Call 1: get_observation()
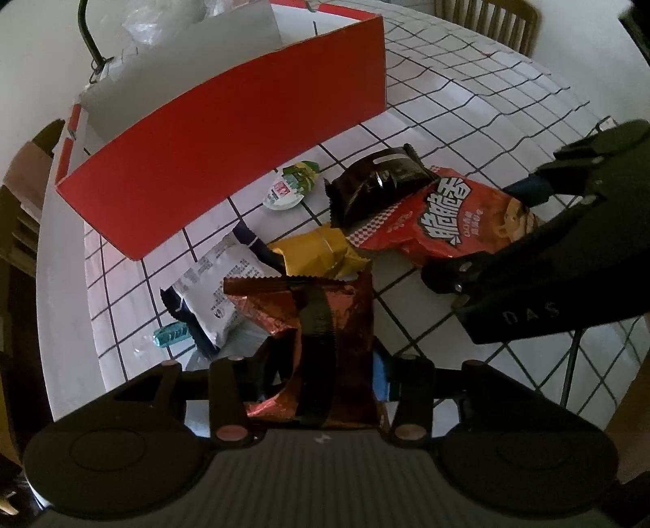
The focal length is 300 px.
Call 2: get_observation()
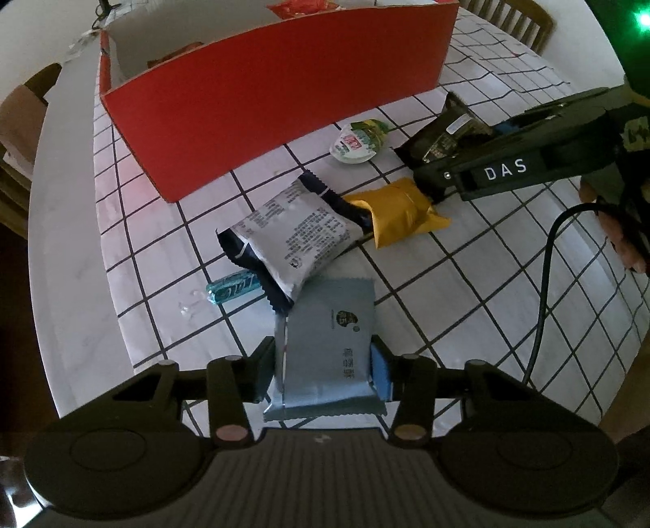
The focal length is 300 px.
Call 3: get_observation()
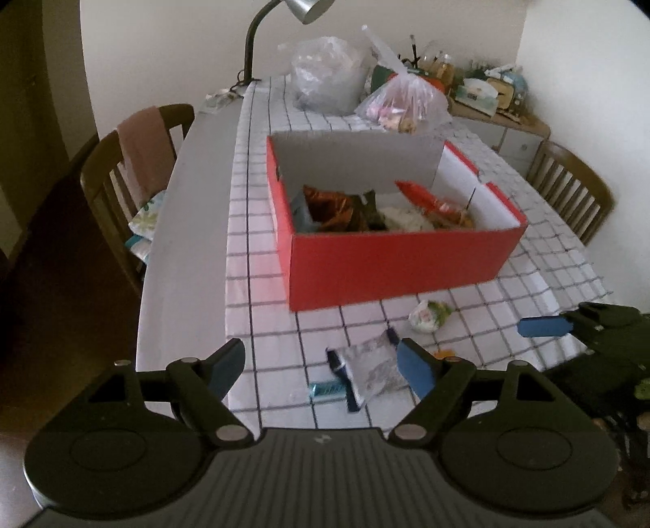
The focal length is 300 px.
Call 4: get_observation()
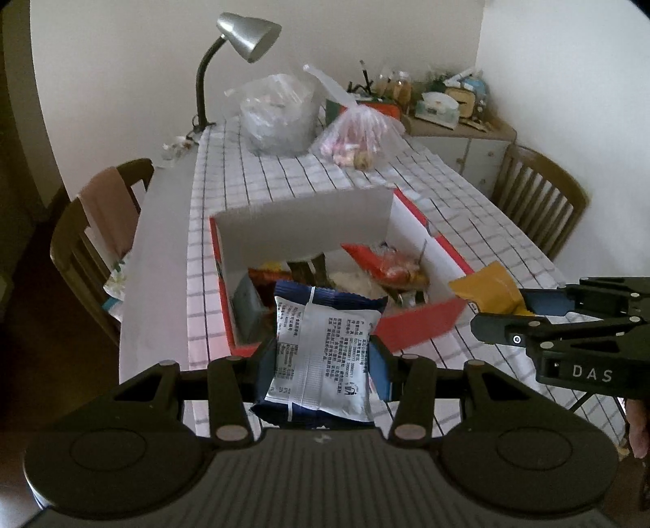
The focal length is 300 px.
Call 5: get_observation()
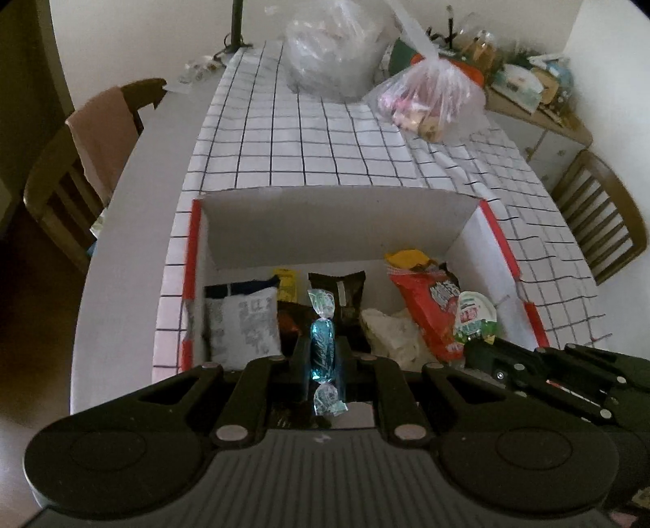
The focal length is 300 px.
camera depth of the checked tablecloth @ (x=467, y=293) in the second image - 17.9 cm.
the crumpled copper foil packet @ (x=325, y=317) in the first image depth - 12.7 cm.
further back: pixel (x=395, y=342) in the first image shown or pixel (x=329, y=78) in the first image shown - Pixel (x=329, y=78) in the first image shown.
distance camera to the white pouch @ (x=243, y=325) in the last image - 21.0 cm.
